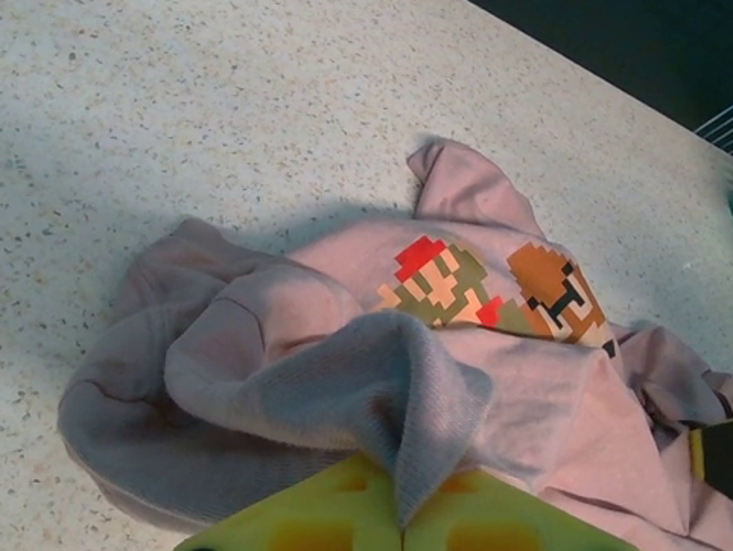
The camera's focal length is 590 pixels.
What depth does the camera see point 114,367 at in inches? Answer: 9.2 inches
how far away is point 647,236 from the camera in this shot
[inches] Answer: 21.9 inches
Estimate, in the real 3D scene, the distance from point 114,367 to point 647,236. [inches] Answer: 19.4 inches
Would point 411,125 be more than 30 inches from the camera in this shot? Answer: no
Tell me whether point 581,452 is closer to the camera than point 186,324. Answer: no
